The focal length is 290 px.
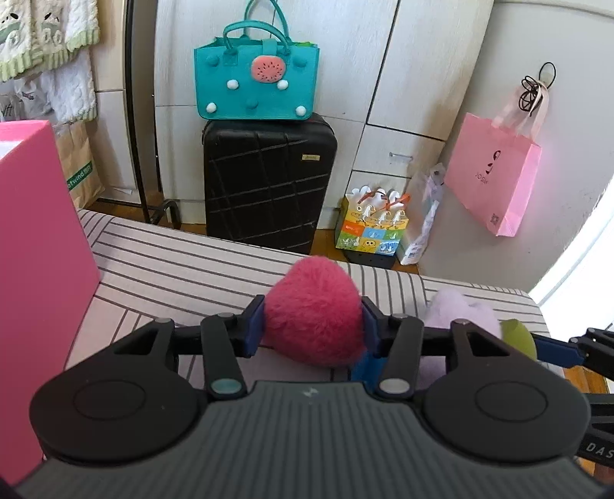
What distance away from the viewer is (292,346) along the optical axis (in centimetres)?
13.4

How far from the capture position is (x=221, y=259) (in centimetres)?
19.1

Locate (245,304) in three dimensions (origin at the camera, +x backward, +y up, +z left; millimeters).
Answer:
(-169, -41, 39)

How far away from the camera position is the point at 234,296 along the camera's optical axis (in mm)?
172

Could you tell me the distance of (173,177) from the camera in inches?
37.14

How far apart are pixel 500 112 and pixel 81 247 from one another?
2.999 ft

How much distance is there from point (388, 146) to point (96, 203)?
124.2 centimetres

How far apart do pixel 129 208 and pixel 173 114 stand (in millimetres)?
525

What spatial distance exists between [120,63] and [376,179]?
1059mm

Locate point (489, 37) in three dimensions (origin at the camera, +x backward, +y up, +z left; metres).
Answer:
(-0.670, 0.701, -0.633)

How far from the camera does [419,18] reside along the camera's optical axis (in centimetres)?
64.0

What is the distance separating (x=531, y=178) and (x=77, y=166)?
4.448ft

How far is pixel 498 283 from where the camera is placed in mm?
675

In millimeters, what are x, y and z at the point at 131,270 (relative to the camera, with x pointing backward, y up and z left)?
(-165, -22, 118)

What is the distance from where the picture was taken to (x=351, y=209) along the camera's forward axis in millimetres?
1035

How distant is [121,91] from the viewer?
0.775 metres

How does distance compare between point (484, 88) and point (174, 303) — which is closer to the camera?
point (174, 303)

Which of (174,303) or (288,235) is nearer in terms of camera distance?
(174,303)

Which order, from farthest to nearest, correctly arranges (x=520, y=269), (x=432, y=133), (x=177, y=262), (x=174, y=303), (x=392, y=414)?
(x=432, y=133) → (x=520, y=269) → (x=177, y=262) → (x=174, y=303) → (x=392, y=414)

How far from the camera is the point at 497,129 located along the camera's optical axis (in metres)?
0.619

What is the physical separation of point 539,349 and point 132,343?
0.243 metres

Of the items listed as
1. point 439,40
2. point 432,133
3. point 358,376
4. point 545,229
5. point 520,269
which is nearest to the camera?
point 358,376

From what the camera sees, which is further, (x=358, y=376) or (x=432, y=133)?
(x=432, y=133)
